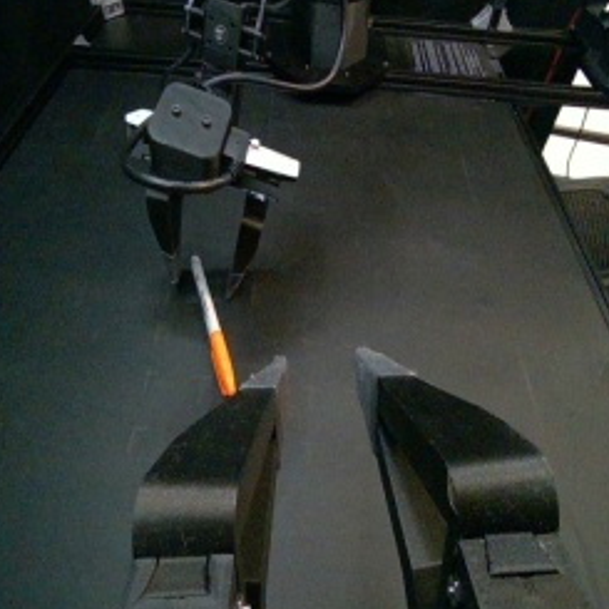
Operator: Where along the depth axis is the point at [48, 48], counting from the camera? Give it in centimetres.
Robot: 61.2
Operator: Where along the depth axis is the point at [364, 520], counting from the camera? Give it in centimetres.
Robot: 30.2
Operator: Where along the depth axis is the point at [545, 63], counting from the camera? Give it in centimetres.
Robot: 81.3
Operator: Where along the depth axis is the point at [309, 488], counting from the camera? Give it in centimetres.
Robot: 31.4
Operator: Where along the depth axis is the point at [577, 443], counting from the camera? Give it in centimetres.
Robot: 34.3
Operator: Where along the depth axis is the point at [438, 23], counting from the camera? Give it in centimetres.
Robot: 77.7
